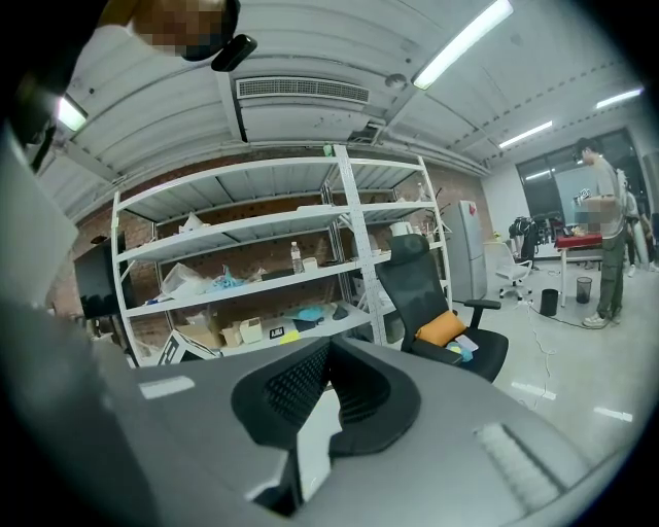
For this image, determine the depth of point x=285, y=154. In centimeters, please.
Its depth is about 162.1 cm.

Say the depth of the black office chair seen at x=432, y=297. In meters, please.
Around 0.903 m.

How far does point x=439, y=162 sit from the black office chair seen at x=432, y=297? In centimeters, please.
Roughly 280.9 cm.

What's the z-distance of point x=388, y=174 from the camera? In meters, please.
1.475 m, roughly.

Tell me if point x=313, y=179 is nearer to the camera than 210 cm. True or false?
true

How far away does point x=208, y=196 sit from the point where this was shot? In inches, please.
Its depth is about 43.9 in.

